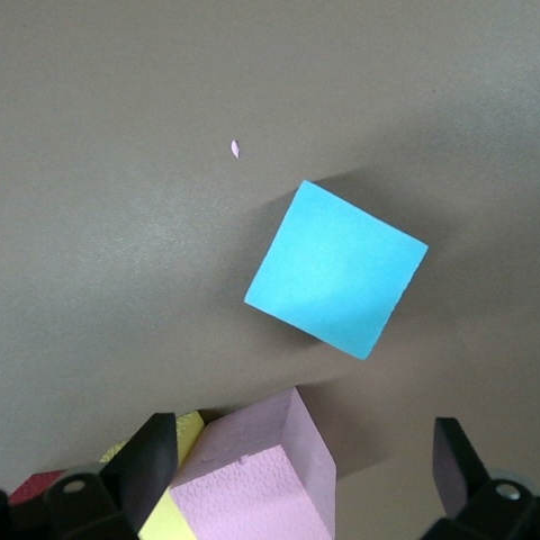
In the wrist image, what vertical offset does the pink block located at <264, 474> have from the end effector's pointing axis in millimeters? Tell me briefly.
Answer: Moving 34 millimeters down aligns it.
sideways offset the pink block located at <264, 474> vs gripper
(in millimeters) Tell me briefly.
Answer: 22 millimeters left, more or less.
